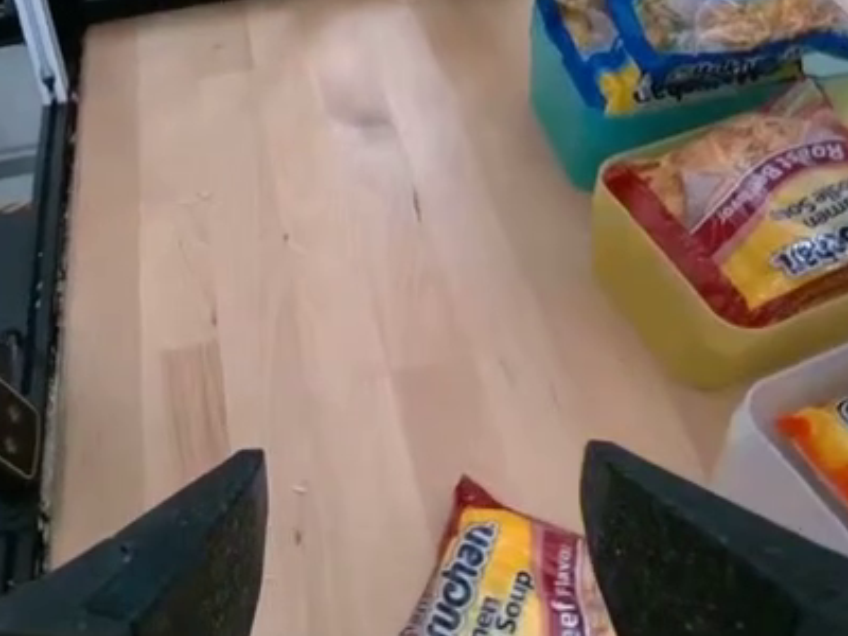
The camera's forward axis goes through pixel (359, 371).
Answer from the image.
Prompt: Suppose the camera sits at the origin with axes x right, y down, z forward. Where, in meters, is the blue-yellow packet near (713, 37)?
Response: (0.194, -0.180, 0.370)

